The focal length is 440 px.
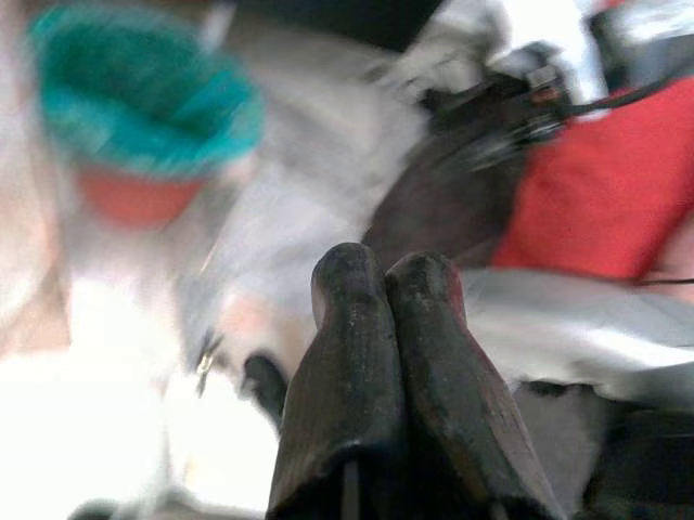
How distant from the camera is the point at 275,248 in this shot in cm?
86.2

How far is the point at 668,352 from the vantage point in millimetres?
256

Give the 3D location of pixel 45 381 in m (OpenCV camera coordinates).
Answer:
(-0.435, 0.171, 0.615)

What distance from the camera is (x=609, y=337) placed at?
0.899ft

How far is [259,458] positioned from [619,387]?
1.920 feet

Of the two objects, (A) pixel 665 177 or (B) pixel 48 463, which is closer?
(A) pixel 665 177

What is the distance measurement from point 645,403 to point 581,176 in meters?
0.270

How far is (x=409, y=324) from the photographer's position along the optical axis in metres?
0.070

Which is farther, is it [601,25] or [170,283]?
[170,283]

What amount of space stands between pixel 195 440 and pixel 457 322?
70.3 cm

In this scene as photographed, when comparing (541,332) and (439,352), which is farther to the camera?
(541,332)

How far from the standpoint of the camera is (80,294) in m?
0.674

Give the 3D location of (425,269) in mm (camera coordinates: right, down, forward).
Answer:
(16, 1, 89)

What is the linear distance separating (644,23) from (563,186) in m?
0.246

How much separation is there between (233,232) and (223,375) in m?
0.270

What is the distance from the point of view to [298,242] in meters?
0.891

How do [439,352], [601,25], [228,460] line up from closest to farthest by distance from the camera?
[439,352] → [601,25] → [228,460]

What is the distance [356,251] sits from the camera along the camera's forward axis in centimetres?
9.5

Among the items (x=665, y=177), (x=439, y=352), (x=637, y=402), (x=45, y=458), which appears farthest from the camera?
(x=45, y=458)

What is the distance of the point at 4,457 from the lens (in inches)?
22.39

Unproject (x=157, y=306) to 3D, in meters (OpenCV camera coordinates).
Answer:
(-0.320, 0.073, 0.720)

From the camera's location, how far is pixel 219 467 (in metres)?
0.671

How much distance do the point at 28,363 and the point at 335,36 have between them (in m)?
0.772
